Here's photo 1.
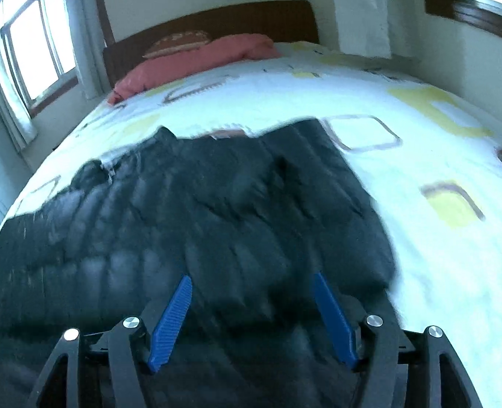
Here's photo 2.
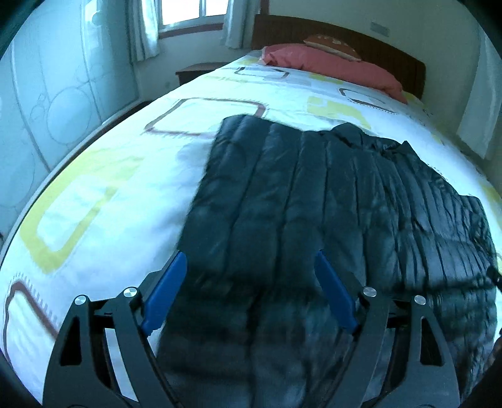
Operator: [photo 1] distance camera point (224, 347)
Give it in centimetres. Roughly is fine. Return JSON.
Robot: {"result_cm": 12}
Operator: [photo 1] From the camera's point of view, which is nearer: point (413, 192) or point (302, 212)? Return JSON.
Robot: {"result": "point (302, 212)"}
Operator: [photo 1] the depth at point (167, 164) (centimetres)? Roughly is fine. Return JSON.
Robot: {"result_cm": 27}
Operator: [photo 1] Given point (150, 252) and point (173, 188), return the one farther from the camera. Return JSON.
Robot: {"result": "point (173, 188)"}
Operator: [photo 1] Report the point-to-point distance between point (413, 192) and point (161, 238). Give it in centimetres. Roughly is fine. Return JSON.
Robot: {"result_cm": 24}
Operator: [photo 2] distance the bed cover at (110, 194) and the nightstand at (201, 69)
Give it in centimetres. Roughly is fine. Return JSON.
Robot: {"result_cm": 133}
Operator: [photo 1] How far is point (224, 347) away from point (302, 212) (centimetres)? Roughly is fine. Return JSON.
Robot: {"result_cm": 11}
